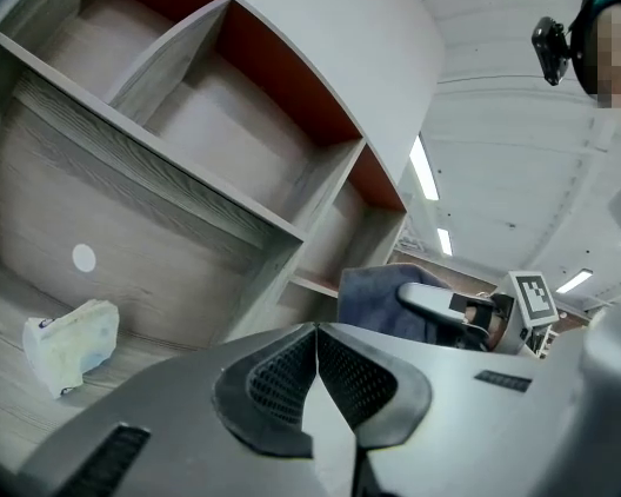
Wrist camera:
front-most of pixel (x=340, y=124), pixel (x=314, y=397) = pixel (x=340, y=124)
which nearer pixel (x=315, y=319) or pixel (x=268, y=305) = pixel (x=268, y=305)
farther target (pixel (x=222, y=191), pixel (x=286, y=252)) = pixel (x=286, y=252)
camera depth of pixel (x=454, y=270) (metres) = 4.144
distance from pixel (x=286, y=252) to pixel (x=268, y=305) (metres) = 0.090
